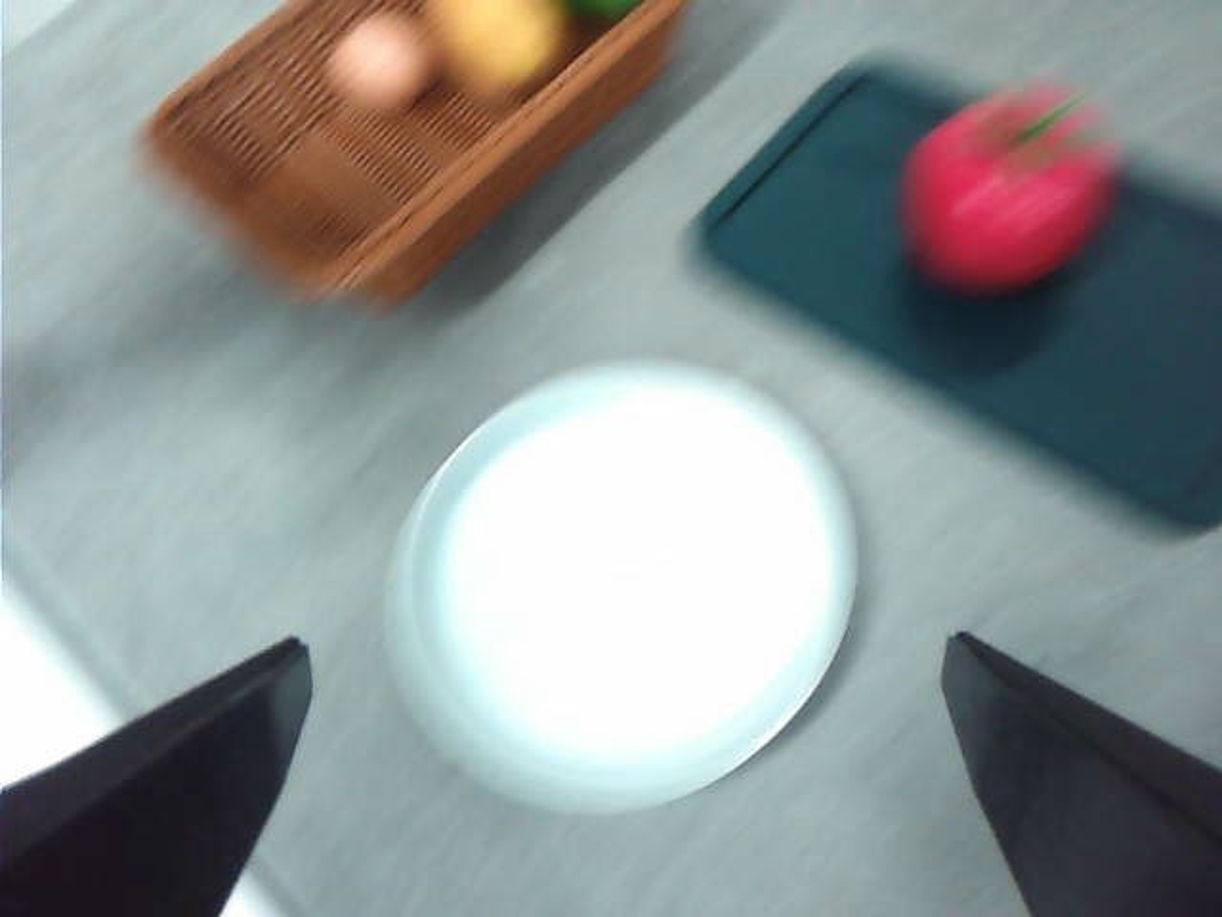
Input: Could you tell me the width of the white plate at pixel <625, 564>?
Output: About 19.8 centimeters, judging by the image.
